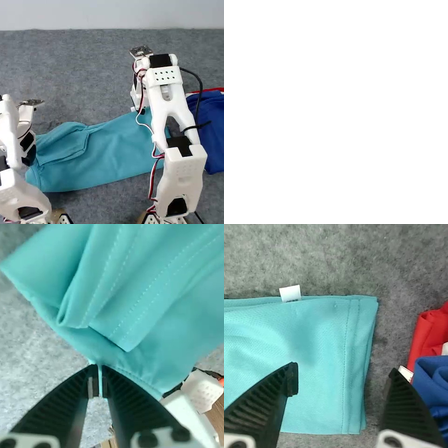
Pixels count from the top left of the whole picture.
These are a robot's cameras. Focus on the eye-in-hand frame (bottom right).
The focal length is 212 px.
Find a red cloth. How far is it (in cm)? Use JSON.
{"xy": [432, 332], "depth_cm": 15.9}
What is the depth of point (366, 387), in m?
0.208
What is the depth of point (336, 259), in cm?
15.4
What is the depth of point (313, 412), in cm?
22.1
